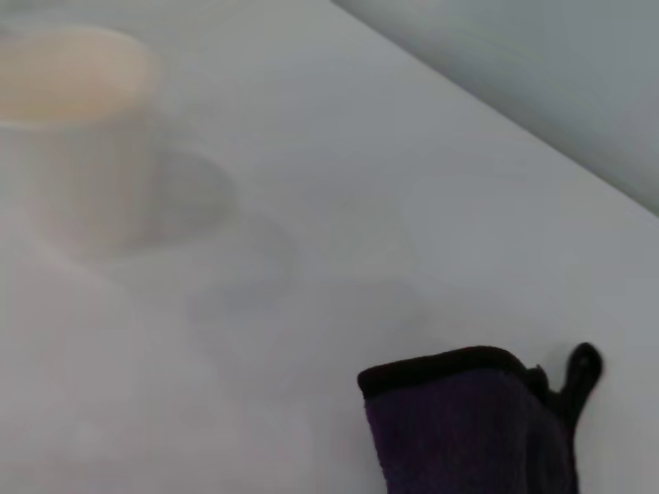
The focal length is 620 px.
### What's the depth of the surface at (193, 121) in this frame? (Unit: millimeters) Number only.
359

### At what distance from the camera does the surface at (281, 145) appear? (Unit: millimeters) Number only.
350

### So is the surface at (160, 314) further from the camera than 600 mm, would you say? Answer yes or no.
no

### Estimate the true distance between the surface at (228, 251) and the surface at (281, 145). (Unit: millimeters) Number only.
84

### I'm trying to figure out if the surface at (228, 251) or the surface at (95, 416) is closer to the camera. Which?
surface at (95, 416)

